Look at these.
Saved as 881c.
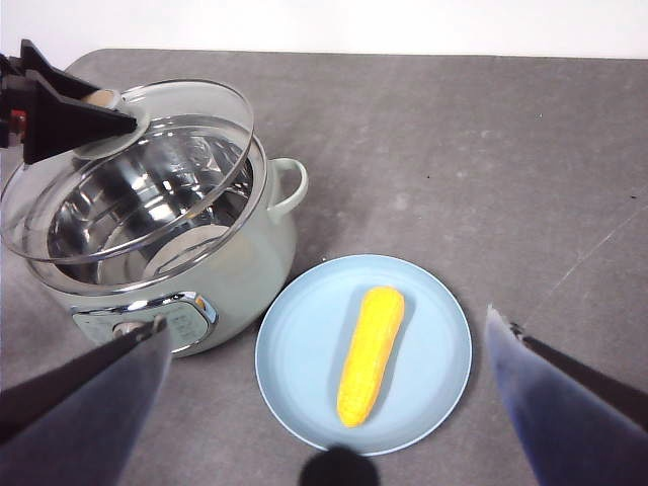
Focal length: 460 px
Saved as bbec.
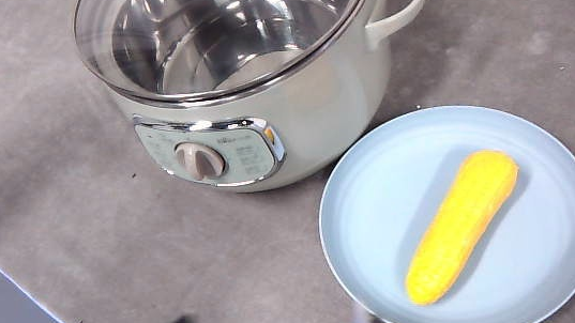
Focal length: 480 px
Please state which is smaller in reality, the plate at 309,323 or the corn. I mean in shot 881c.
The corn.
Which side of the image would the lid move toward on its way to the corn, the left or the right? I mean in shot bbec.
Right.
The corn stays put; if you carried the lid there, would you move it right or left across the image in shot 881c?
Right.
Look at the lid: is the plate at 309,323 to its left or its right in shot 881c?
Right.
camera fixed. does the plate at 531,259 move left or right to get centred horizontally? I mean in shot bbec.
Left.
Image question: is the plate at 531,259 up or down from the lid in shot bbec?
Down.
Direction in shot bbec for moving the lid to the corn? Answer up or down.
Down.
